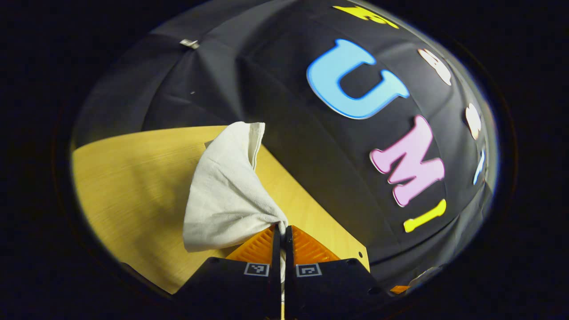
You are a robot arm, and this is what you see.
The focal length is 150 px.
measured depth of pixel (273, 151): 64.7 centimetres
front-most of pixel (246, 155), pixel (266, 166): Pixel (246, 155)
less depth (pixel (342, 74) vs pixel (335, 246)): Pixel (342, 74)
pixel (245, 215) camera depth: 11.9 centimetres
